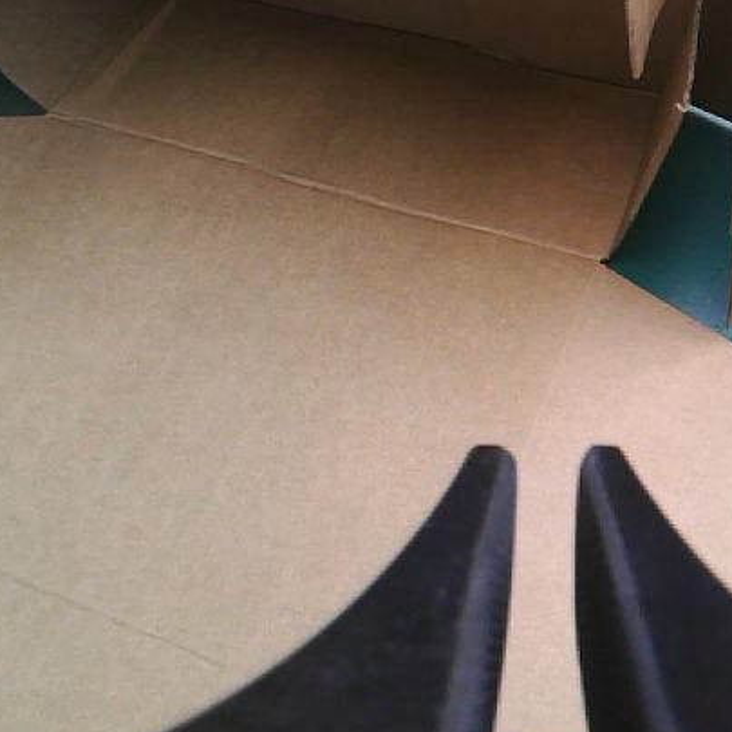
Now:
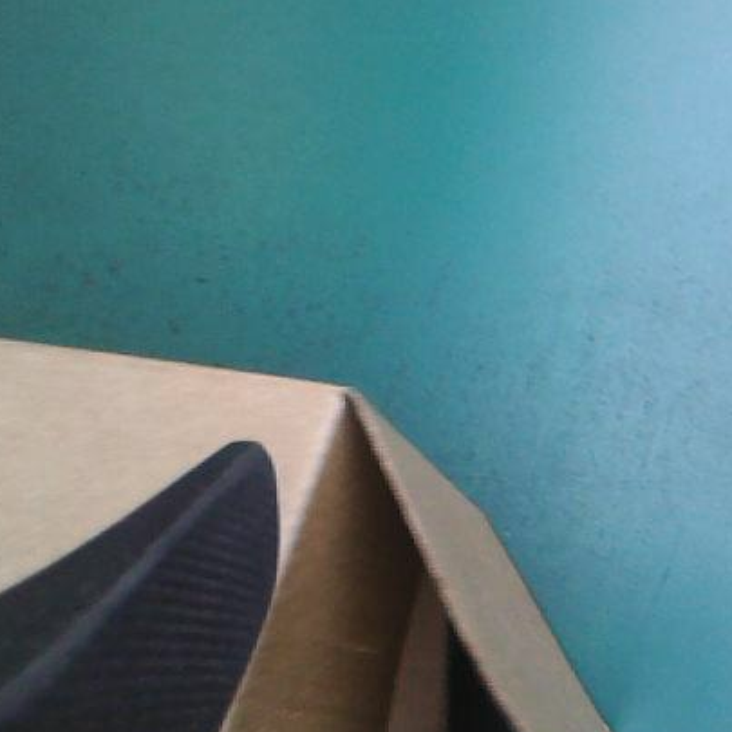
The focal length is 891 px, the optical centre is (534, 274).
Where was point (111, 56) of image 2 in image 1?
out of view
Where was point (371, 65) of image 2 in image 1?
out of view
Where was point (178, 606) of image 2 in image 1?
on the gripper
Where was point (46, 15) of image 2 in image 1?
out of view
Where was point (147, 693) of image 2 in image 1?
on the gripper
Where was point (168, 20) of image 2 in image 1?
out of view
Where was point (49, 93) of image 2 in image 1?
out of view
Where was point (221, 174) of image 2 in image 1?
out of view
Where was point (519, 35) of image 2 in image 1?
out of view
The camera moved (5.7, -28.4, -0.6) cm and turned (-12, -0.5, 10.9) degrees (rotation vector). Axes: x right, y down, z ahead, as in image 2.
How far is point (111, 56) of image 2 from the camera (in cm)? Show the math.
Same point in image 1: out of view, so can't triangulate
Depth by eye ≈ 50.6 cm
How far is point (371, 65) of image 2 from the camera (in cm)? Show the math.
Same point in image 1: out of view, so can't triangulate
Depth by eye ≈ 47.8 cm
